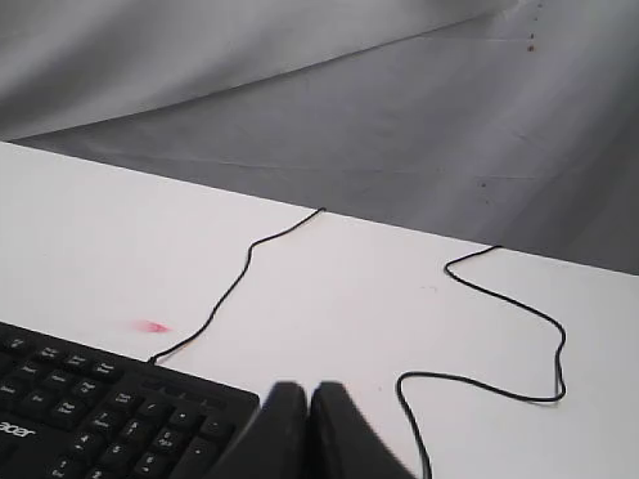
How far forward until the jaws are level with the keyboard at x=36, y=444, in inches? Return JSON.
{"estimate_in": 7.2}

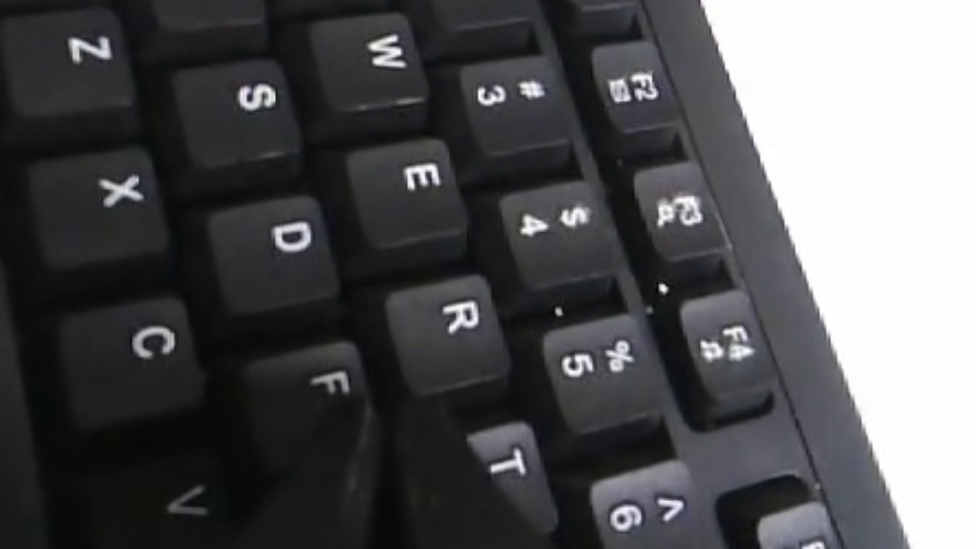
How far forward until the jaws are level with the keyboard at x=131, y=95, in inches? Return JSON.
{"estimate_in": 1.3}

